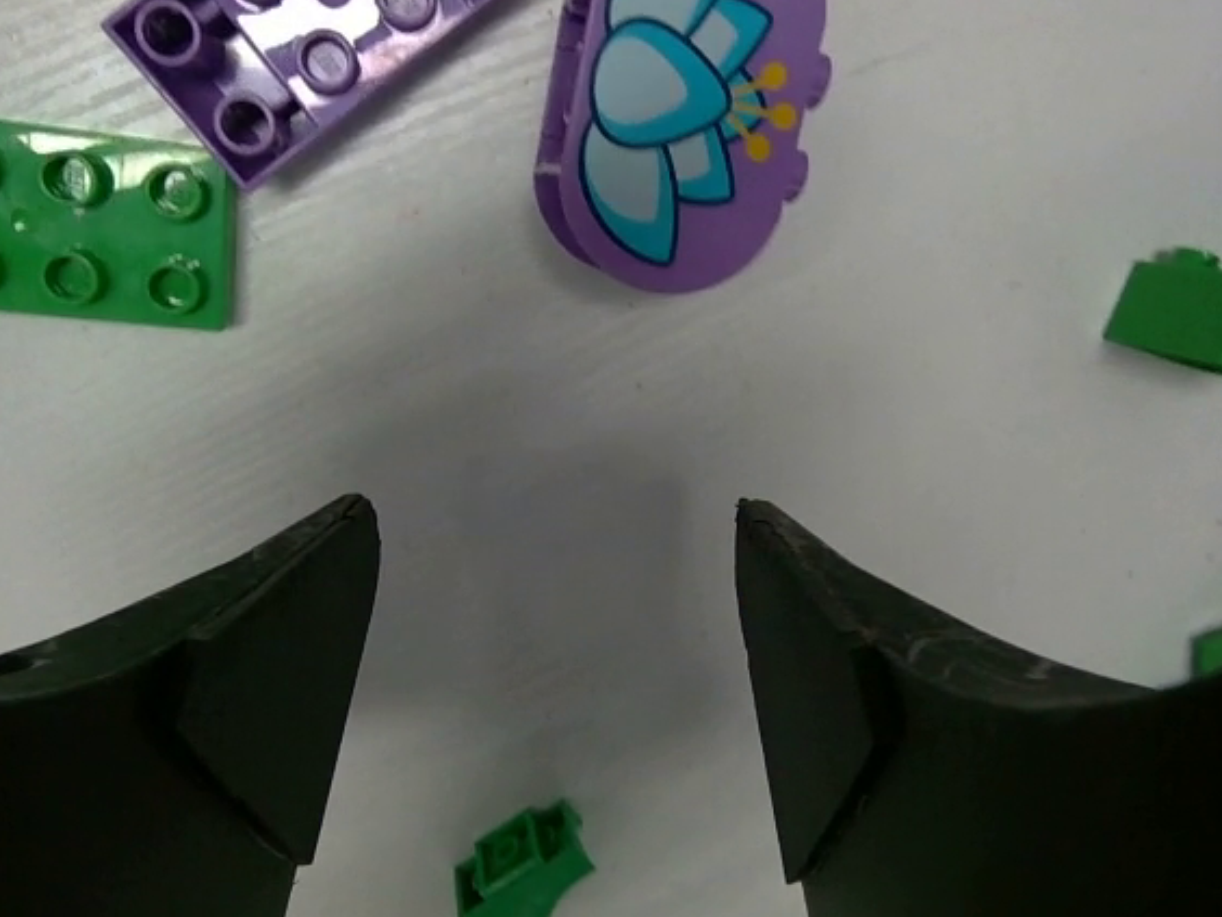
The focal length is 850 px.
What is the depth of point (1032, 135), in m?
0.181
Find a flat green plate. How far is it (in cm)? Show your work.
Pixel: (70, 230)
Endpoints: (61, 315), (78, 131)
Size in pixels = sqrt((78 - 61)**2 + (315 - 131)**2) = 185 px
Actual size ~ 3.1 cm
Depth = focal length * actual size / size in pixels = 850 * 3.1 / 185 = 14.2 cm
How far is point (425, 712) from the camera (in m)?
0.191
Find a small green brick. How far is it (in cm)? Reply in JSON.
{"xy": [518, 857], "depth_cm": 19.4}
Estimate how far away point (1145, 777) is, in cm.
4.5
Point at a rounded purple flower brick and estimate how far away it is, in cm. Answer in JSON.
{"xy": [683, 89], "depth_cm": 13.4}
